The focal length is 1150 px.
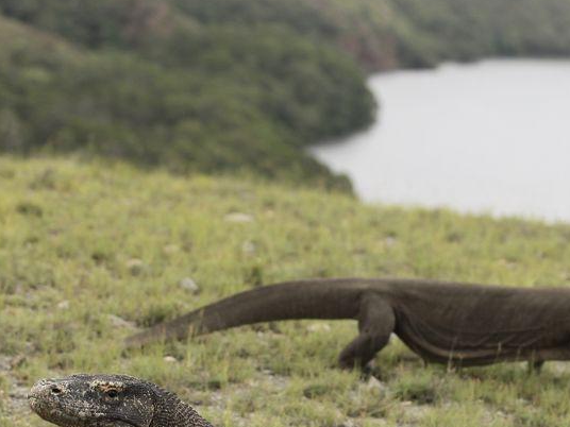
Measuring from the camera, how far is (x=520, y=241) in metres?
13.2

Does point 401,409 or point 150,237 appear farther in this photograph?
point 150,237

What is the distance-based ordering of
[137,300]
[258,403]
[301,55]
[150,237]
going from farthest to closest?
[301,55] → [150,237] → [137,300] → [258,403]

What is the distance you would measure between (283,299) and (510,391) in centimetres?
182

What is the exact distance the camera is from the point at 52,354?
26.1 feet

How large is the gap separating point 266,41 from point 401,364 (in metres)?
68.7

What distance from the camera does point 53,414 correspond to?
443cm

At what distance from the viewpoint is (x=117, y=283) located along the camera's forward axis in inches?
383

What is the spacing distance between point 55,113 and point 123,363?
43275mm

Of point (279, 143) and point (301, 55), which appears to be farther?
point (301, 55)

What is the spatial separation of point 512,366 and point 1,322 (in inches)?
152

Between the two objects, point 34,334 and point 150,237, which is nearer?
point 34,334

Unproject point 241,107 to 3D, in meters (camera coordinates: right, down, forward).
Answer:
(-2.06, -5.19, 57.16)

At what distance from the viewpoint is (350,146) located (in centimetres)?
6044

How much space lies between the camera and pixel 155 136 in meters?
46.7

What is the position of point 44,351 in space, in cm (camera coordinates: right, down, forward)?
(-162, 94, 807)

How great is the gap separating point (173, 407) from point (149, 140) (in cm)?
3947

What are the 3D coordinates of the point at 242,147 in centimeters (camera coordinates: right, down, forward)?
(-162, -263, 4615)

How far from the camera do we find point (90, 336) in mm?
8445

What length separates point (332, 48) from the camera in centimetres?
8024

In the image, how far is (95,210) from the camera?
1219 cm

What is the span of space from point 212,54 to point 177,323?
2633 inches

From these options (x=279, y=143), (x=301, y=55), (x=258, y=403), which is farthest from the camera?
(x=301, y=55)
